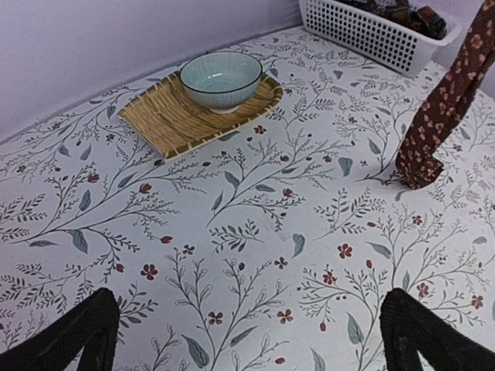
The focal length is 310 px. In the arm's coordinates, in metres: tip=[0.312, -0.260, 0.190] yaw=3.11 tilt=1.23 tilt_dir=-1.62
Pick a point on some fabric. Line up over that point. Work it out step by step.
Fabric: pixel (429, 125)
Where the gripper would land: (239, 364)
Offset right in the image ≈ 0.178 m
Offset up in the image ≈ 0.179 m
Image right, in the arm's axes = (cos(yaw), sin(yaw)) = (cos(3.11), sin(3.11)) = (-1.000, 0.032)
Image up, in the arm's axes = (-sin(yaw), cos(yaw)) = (-0.032, -1.000)
Move = offset right × image right + offset up × image up = 0.178 × (-1.000, 0.032) + 0.179 × (-0.032, -1.000) = (-0.184, -0.173) m
New position = tip + move = (0.312, -0.260) + (-0.184, -0.173) = (0.128, -0.433) m
Distance to move = √((-0.184)² + (-0.173)²) = 0.253 m
Lined up before moving (within 0.02 m)? 0.253 ≥ 0.02, so no
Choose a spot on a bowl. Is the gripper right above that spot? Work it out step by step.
Bowl: pixel (221, 79)
Where the gripper would land: (239, 364)
Offset right in the image ≈ -0.035 m
Offset up in the image ≈ 0.360 m
Image right, in the arm's axes = (cos(yaw), sin(yaw)) = (cos(3.11), sin(3.11)) = (-1.000, 0.032)
Image up, in the arm's axes = (-sin(yaw), cos(yaw)) = (-0.032, -1.000)
Move = offset right × image right + offset up × image up = -0.035 × (-1.000, 0.032) + 0.360 × (-0.032, -1.000) = (0.023, -0.361) m
New position = tip + move = (0.312, -0.260) + (0.023, -0.361) = (0.335, -0.621) m
Distance to move = √(0.023² + (-0.361)²) = 0.362 m
Lined up (within 0.02 m)? 0.362 ≥ 0.02, so no
